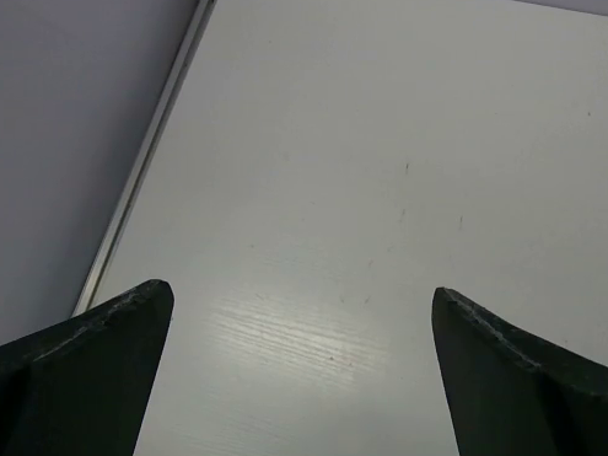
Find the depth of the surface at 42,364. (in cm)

Somewhere near 8.5 cm.

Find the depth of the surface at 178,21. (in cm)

Somewhere near 66.9 cm.

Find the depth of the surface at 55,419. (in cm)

Somewhere near 8.9 cm.

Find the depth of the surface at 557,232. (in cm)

Somewhere near 51.3 cm.

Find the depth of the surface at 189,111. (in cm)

Somewhere near 60.5 cm.

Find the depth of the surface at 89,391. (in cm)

Somewhere near 10.1 cm.

